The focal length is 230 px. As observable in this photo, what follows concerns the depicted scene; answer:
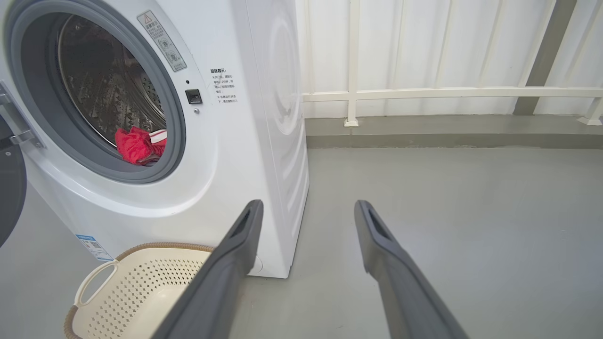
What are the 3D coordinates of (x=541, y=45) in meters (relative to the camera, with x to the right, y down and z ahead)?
(1.096, -0.657, 0.975)

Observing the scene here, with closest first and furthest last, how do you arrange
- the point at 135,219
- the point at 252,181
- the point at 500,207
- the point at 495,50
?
the point at 252,181
the point at 135,219
the point at 500,207
the point at 495,50

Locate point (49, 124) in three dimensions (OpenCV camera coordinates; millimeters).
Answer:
(-484, -126, 421)

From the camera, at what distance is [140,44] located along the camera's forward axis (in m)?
0.312

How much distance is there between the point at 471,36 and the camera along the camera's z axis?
1.006m

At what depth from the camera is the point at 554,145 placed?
98.7 centimetres

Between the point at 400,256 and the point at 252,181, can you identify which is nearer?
the point at 400,256

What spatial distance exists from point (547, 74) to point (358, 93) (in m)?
0.903

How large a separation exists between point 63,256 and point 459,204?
1.329 metres

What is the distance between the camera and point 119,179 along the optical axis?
0.471 m

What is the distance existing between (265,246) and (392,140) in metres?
0.888

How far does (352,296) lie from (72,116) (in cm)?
73.6

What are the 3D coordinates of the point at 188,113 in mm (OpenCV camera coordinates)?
(-179, -121, 366)

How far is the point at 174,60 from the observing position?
320 mm

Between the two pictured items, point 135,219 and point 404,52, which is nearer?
point 135,219

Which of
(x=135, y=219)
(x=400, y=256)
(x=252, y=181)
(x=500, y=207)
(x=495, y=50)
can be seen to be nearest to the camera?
(x=400, y=256)

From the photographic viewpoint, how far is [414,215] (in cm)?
74.0

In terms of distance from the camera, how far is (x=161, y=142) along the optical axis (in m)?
0.483

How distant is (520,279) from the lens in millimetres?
528

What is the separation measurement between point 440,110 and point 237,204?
1252 mm

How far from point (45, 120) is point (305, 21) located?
1013 mm

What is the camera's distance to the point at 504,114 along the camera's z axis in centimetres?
117.6

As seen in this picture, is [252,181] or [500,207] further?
[500,207]
